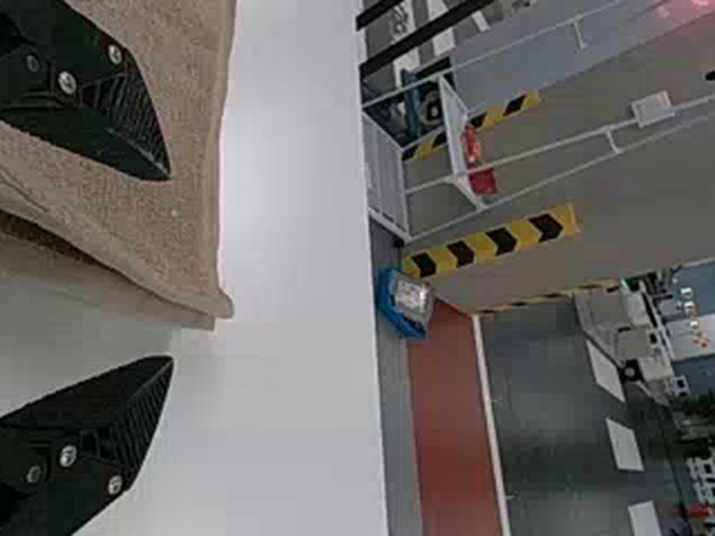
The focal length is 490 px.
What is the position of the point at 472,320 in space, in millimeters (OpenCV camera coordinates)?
(722, 329, 3066)

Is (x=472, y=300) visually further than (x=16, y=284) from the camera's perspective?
Yes

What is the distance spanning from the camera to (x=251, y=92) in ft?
1.303

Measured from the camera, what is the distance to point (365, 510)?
1.188 feet

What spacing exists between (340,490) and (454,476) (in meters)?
2.252

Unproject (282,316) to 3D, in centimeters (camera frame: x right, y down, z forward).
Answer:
(-5.4, 3.5, 35.2)

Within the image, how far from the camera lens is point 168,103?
296 mm

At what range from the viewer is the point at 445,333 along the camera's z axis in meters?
2.701

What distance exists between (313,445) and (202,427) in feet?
0.307

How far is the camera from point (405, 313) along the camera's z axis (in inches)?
81.91

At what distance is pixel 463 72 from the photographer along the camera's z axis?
8.205ft

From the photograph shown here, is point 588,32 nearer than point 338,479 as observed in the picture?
No

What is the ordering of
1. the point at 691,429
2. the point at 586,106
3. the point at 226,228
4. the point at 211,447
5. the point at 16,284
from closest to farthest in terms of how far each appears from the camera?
the point at 16,284 → the point at 211,447 → the point at 226,228 → the point at 586,106 → the point at 691,429

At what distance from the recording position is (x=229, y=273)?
323 millimetres

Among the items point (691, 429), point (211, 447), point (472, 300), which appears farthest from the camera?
point (691, 429)

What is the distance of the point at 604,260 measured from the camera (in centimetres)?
224.7

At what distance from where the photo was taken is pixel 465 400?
268.7cm

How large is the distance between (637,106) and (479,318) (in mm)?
1649

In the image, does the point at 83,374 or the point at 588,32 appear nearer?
the point at 83,374

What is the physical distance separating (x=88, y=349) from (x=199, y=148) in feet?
0.452

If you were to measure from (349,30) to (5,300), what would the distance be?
50.1 centimetres

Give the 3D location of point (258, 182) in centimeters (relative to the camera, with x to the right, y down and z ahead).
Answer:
(-7.7, -6.6, 37.2)

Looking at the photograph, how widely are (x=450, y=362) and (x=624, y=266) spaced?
98.7cm
